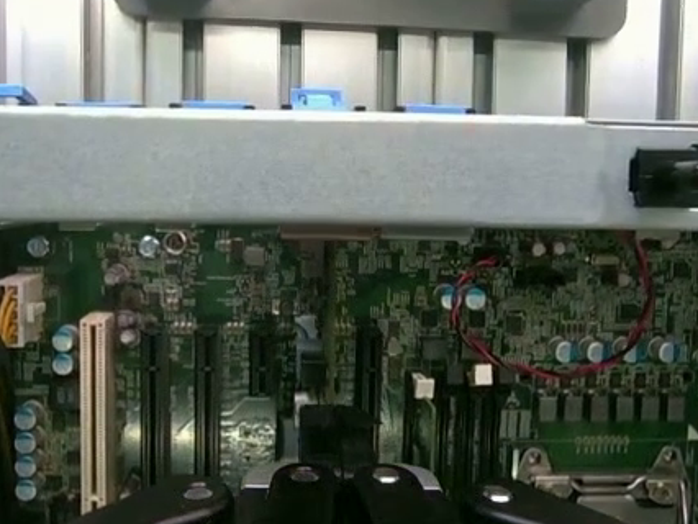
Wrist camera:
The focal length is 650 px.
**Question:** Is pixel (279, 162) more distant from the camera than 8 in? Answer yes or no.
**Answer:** no

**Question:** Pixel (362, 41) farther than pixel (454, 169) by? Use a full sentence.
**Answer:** Relative to the camera, pixel (362, 41) is deeper than pixel (454, 169) by 6.4 in.

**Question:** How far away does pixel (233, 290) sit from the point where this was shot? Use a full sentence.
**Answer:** In camera coordinates, pixel (233, 290) has a depth of 9.7 in.

